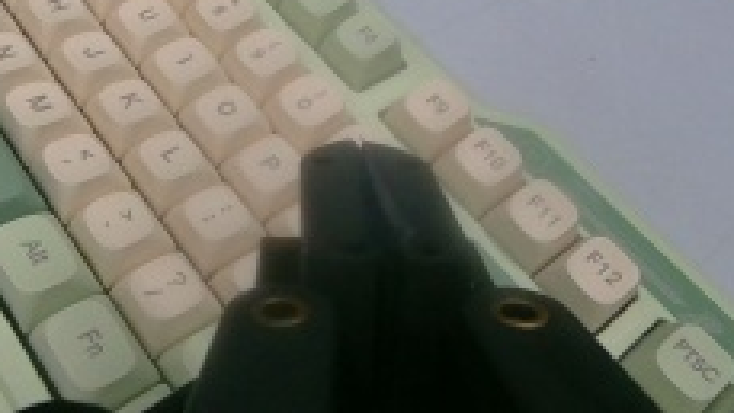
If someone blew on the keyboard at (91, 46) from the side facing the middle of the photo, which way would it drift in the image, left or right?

left

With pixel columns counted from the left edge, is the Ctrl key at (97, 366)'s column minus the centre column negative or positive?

negative

